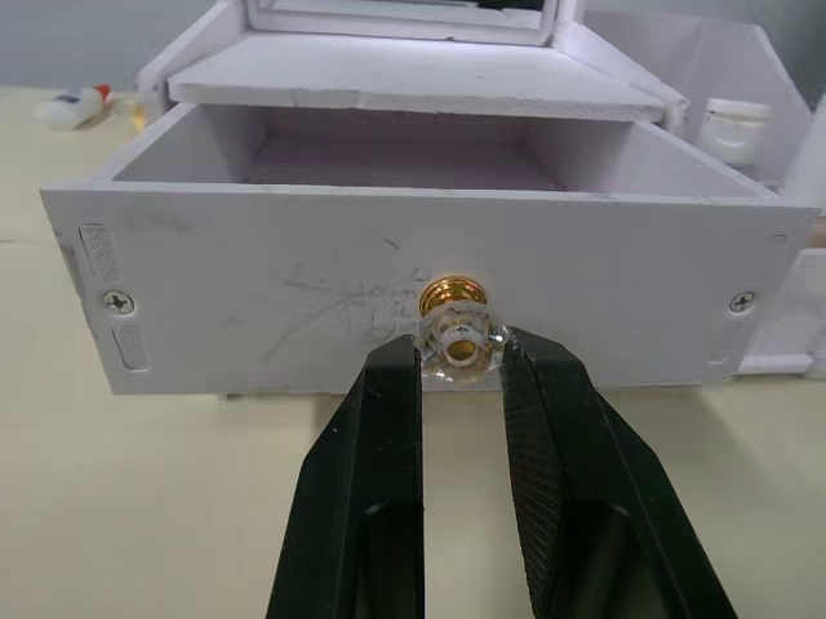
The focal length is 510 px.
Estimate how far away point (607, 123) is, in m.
0.181
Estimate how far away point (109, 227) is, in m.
0.094
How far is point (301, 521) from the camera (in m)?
0.060
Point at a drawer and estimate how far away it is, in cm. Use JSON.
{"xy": [274, 239], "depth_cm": 9.8}
